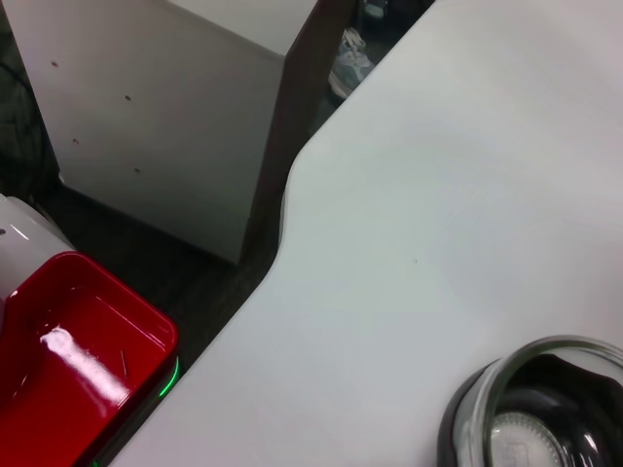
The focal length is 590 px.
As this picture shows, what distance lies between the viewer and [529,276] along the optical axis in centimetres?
25.0

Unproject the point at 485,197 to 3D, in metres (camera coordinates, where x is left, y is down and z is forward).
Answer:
(-0.075, -0.017, 0.264)

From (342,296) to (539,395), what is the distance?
0.274 feet

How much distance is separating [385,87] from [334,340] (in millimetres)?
129

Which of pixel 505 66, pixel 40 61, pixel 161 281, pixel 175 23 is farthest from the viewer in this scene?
pixel 161 281

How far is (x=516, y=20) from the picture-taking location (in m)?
0.316

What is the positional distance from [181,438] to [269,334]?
47 mm

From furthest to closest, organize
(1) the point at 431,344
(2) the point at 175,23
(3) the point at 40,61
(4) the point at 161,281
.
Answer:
(4) the point at 161,281
(3) the point at 40,61
(2) the point at 175,23
(1) the point at 431,344

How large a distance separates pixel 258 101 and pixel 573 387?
468 mm

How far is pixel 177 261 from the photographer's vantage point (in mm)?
1019

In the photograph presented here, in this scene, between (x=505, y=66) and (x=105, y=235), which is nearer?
(x=505, y=66)

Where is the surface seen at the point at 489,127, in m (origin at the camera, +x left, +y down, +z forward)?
(-0.081, -0.051, 0.282)

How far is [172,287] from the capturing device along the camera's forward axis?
99.8 cm

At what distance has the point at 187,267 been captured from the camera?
3.337ft

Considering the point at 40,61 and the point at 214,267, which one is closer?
the point at 40,61

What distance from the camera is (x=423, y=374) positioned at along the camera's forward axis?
8.83 inches

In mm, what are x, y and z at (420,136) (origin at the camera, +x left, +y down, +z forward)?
(-47, -45, 273)

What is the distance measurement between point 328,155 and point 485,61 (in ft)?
0.338

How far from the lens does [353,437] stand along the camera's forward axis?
21.0cm

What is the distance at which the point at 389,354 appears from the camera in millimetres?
225

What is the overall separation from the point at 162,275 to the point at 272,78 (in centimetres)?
52.2

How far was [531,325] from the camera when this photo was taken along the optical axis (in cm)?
24.1

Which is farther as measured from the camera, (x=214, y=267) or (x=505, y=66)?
(x=214, y=267)
